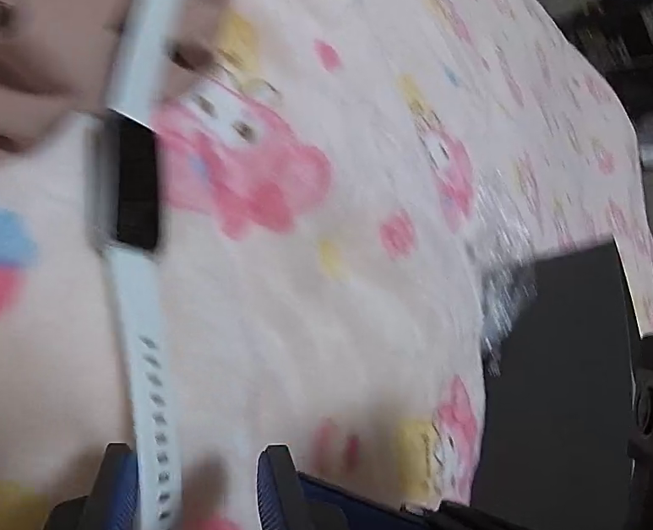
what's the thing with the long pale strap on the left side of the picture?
a smartwatch or fitness band
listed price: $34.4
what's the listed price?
$34.4
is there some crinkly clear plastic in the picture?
yes, there is
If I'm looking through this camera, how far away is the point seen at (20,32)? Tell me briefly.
The point seen at (20,32) sits about 100 mm away.
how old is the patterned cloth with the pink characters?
can't tell its age from the photo.
